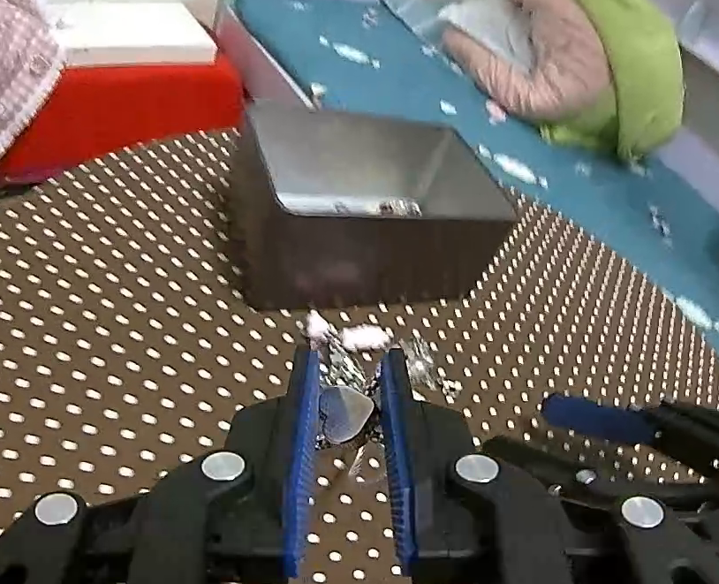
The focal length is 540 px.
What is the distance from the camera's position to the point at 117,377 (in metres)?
0.222

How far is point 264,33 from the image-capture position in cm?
123.3

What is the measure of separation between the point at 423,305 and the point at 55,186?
0.757ft

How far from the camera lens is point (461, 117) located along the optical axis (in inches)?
48.32

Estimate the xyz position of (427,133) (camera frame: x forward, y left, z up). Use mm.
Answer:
(341, -45, 102)

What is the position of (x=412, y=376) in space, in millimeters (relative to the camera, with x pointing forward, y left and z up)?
(276, -27, -44)

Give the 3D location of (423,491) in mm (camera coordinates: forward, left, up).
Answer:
(80, -10, -31)

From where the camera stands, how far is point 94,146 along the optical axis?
3.694 ft

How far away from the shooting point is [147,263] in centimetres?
27.0

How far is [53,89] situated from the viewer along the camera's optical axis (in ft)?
3.146

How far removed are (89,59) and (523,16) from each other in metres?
1.130

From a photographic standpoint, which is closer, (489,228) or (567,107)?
(489,228)

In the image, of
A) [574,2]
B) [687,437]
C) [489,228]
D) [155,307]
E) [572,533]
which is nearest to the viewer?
[572,533]

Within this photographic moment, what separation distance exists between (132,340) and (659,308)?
15.57 inches

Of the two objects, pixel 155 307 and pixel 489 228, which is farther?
pixel 489 228

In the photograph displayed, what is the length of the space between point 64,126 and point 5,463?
1.097 m

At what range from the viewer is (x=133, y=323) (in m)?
0.243

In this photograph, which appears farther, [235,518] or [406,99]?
[406,99]

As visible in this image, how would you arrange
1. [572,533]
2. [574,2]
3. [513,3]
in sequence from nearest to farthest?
[572,533] → [574,2] → [513,3]

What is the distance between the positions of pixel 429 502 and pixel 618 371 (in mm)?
307

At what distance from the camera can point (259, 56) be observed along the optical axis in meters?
1.235

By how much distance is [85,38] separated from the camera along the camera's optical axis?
100.7 cm

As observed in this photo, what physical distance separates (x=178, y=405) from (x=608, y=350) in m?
0.278
